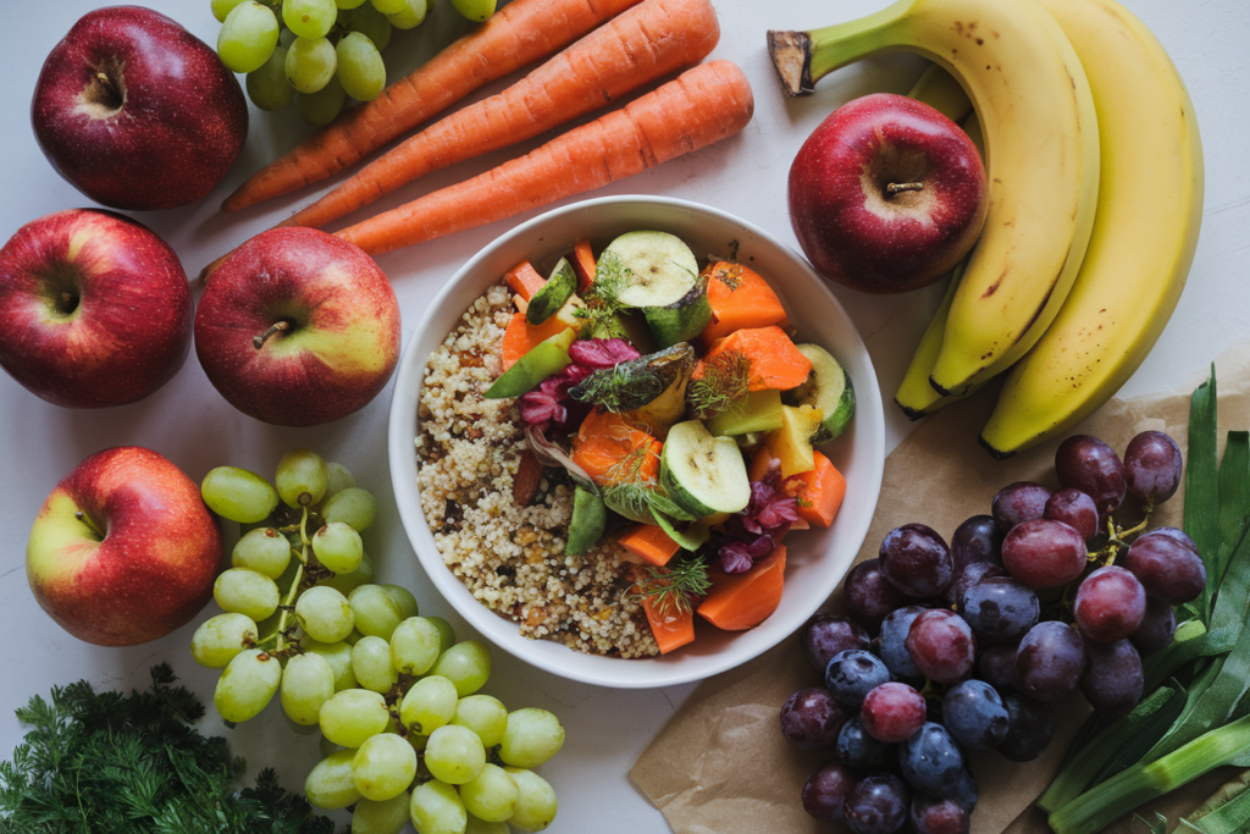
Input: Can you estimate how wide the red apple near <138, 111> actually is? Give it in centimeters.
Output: Around 7.8 cm
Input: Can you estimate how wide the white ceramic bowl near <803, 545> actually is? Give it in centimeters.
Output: Around 18.5 cm
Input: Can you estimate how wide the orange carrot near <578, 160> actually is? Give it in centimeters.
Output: Around 2.4 cm
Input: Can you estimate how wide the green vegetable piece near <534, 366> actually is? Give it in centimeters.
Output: Around 1.1 cm
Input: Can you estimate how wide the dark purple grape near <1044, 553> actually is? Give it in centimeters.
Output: Around 2.4 cm
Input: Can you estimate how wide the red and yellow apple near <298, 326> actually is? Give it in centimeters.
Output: Around 7.3 cm
